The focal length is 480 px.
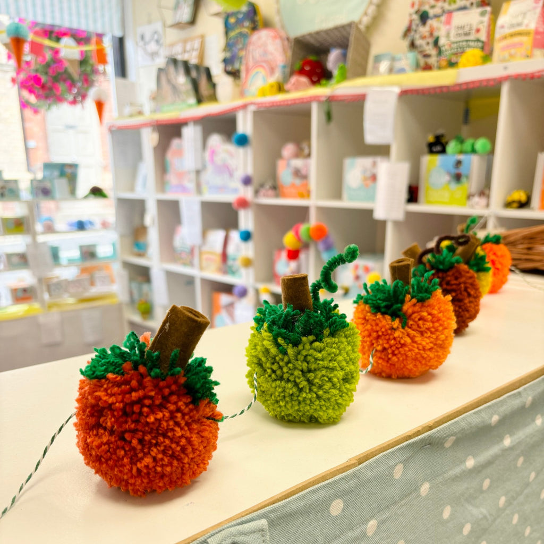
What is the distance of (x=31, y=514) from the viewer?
0.41 meters

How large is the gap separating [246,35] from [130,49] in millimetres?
1438

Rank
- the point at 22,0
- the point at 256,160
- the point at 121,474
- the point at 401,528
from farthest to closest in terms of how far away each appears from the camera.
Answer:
the point at 22,0, the point at 256,160, the point at 401,528, the point at 121,474

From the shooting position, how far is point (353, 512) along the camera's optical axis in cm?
50

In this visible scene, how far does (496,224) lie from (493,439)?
0.99m

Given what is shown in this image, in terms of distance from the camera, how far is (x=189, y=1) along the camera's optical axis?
290 centimetres

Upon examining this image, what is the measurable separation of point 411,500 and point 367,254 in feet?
5.12

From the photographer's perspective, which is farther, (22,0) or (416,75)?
(22,0)

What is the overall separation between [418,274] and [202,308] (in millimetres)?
1917

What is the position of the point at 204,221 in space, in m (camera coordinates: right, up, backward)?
(-0.36, 0.27, -2.57)

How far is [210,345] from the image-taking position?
2.63 feet

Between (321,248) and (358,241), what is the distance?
0.28m

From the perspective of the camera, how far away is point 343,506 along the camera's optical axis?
487mm

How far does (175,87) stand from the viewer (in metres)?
2.53

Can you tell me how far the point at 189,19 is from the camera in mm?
2930

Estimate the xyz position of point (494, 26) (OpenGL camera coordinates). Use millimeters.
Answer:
(789, 870, -1688)

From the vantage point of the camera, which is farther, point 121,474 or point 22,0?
point 22,0

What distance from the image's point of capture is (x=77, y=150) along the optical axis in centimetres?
365

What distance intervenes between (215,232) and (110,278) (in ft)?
3.05

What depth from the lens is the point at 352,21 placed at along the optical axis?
1.93m

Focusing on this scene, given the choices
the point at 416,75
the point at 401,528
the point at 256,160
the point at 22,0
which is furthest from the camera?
the point at 22,0

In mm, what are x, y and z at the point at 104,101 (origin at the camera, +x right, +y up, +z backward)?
(-996, 1012, -2832)

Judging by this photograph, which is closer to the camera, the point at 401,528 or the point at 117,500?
the point at 117,500
